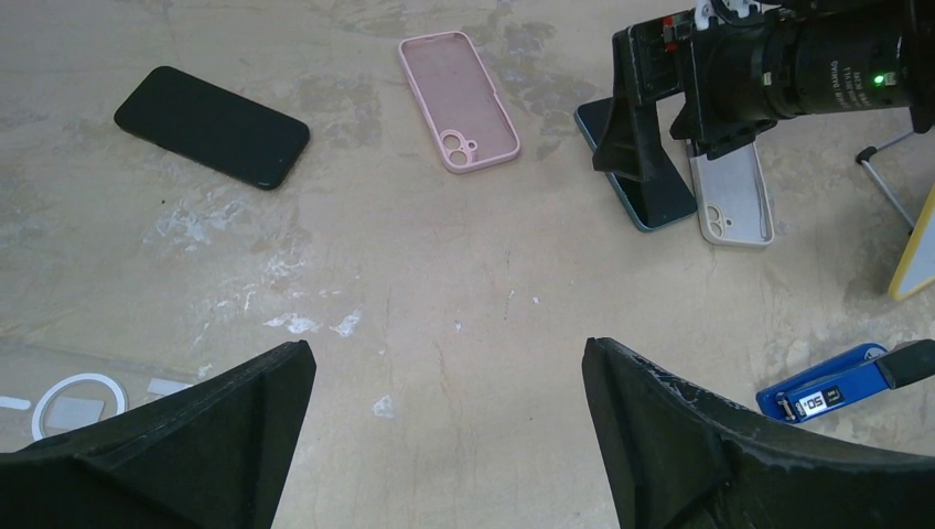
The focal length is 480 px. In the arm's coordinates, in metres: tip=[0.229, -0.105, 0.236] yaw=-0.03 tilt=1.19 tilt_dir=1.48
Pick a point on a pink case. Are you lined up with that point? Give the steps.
Pink case: pixel (469, 121)
Where the gripper would land if it went straight down: (414, 406)
Gap right in the image ≈ 0.039 m
Gap up in the image ≈ 0.260 m
Image right, in the arm's axes = (cos(yaw), sin(yaw)) = (cos(-0.03), sin(-0.03)) = (1.000, -0.030)
Image up, in the arm's axes = (-sin(yaw), cos(yaw)) = (0.030, 1.000)
Move = gap right × image right + gap up × image up = 0.039 × (1.000, -0.030) + 0.260 × (0.030, 1.000) = (0.047, 0.259) m
New position = tip + move = (0.229, -0.105) + (0.047, 0.259) = (0.276, 0.154) m
Length of the move = √(0.047² + 0.259²) = 0.263 m
Lined up (within 0.02 m)? 0.263 ≥ 0.02, so no
